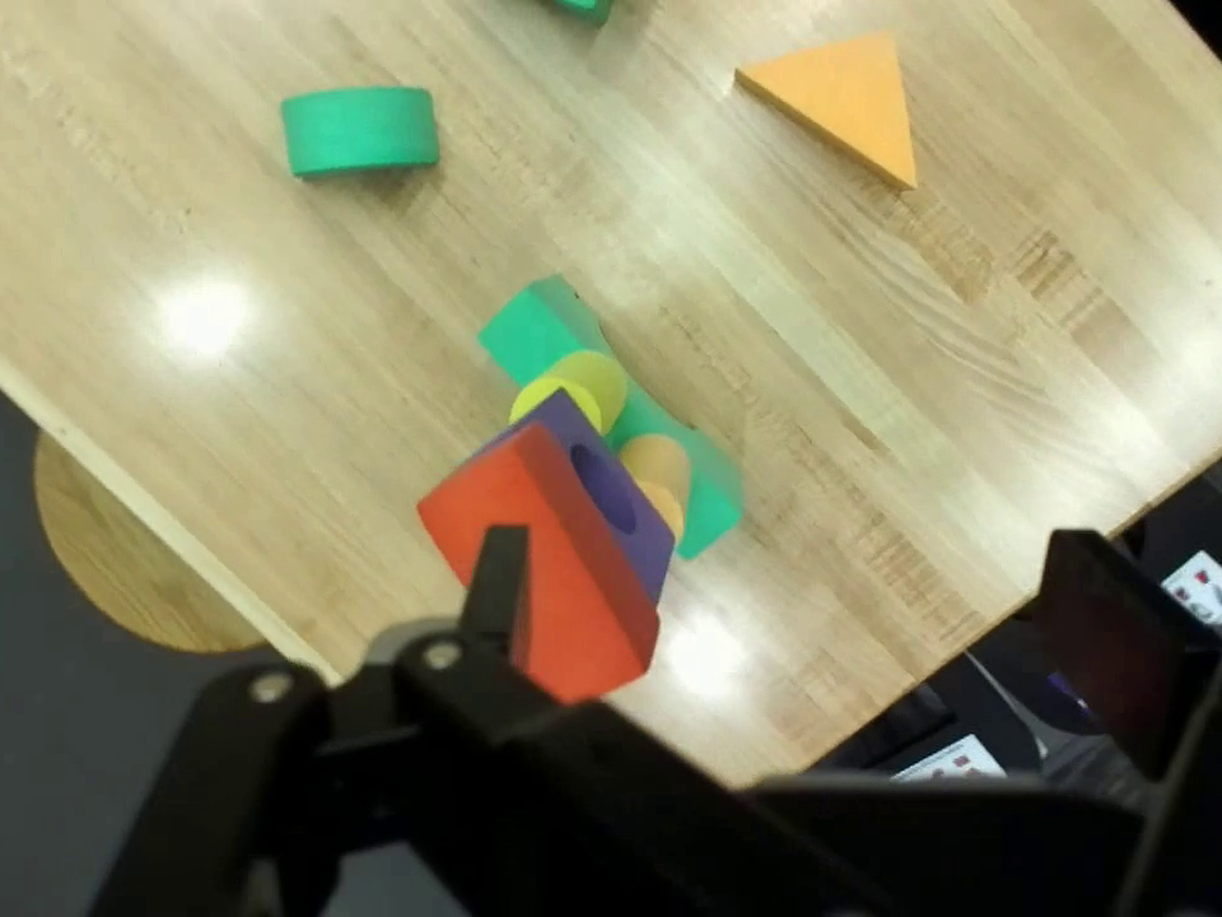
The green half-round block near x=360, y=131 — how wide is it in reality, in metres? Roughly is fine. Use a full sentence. From the image, the width of the green half-round block near x=360, y=131 is estimated at 0.04 metres.
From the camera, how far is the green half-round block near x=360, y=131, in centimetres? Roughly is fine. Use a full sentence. In camera coordinates, the green half-round block near x=360, y=131 has a depth of 47 centimetres.
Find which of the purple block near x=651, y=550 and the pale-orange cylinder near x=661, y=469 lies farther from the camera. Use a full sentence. In this photo, of the purple block near x=651, y=550 and the pale-orange cylinder near x=661, y=469, the more distant one is the pale-orange cylinder.
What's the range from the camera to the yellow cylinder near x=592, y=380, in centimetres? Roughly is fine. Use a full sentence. The yellow cylinder near x=592, y=380 has a depth from the camera of 39 centimetres.
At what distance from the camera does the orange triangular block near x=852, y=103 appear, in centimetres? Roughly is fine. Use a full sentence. From the viewpoint of this photo, the orange triangular block near x=852, y=103 is 43 centimetres away.
